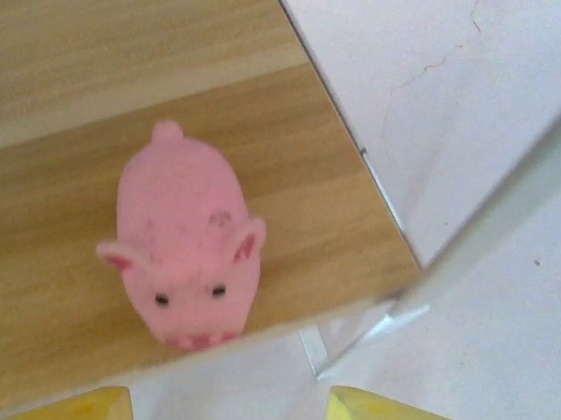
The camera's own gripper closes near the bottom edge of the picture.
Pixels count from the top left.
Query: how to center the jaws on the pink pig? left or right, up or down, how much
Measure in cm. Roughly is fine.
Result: The offset is 1 cm to the left and 4 cm up.
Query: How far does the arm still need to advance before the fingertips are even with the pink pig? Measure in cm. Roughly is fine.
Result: Roughly 1 cm ahead of the tips.
